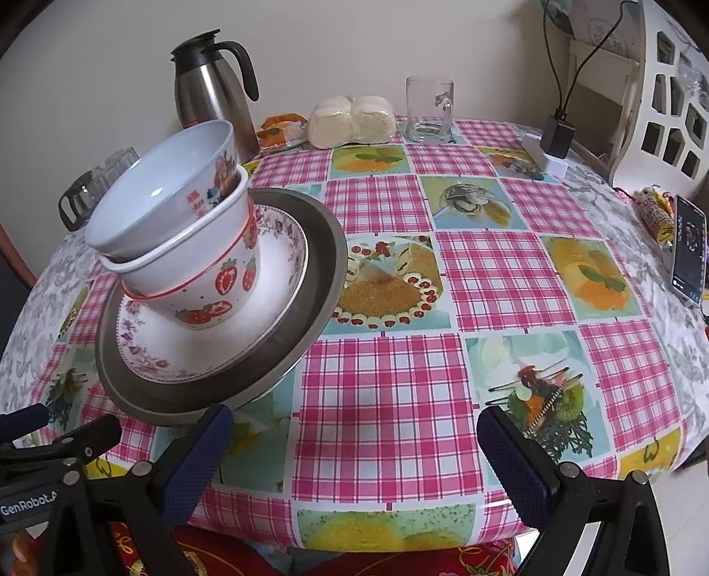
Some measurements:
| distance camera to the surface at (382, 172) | 38.9 centimeters |
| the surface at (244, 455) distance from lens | 16.8 centimeters |
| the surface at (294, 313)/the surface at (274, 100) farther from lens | the surface at (274, 100) |
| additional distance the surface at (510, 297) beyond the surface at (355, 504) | 9.4 centimeters |
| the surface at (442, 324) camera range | 22.8 centimeters |
